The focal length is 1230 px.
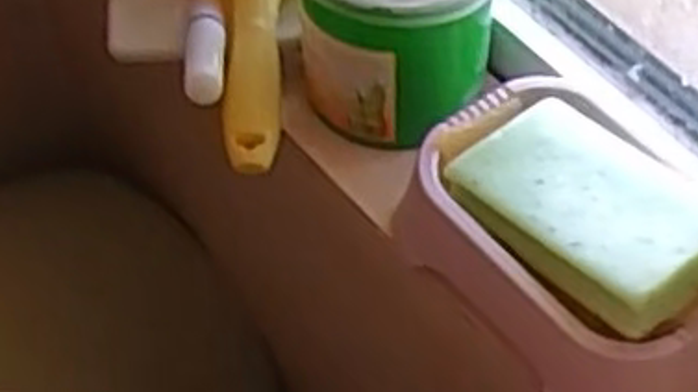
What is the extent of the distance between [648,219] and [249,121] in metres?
0.190

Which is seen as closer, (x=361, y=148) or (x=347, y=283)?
(x=361, y=148)

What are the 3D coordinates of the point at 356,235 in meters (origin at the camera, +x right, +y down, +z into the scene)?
(0.005, 0.028, 0.856)

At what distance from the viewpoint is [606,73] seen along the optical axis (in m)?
0.587

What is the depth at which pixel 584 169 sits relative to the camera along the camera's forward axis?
0.512m

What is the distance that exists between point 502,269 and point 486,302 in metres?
0.032

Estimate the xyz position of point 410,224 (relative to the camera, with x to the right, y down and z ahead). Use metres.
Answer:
(0.027, 0.013, 0.543)

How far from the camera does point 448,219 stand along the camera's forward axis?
51.8 cm

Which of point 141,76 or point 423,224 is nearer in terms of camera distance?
point 423,224

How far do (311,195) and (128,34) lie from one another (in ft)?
0.868

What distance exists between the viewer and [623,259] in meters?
0.472

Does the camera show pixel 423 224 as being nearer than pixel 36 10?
Yes

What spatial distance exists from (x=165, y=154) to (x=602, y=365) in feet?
1.574

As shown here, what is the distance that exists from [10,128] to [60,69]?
0.176 feet

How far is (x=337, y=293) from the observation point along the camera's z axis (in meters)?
0.863

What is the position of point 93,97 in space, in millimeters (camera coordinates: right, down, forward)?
(-177, -68, 880)

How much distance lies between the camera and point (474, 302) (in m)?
0.534

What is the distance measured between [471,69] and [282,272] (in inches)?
12.84

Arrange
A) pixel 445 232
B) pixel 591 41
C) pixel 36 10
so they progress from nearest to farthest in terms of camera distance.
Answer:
pixel 445 232 < pixel 591 41 < pixel 36 10

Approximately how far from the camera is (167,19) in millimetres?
620

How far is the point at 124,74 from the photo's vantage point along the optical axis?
2.876 ft

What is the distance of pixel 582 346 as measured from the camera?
472mm

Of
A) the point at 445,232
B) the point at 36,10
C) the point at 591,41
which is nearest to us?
the point at 445,232
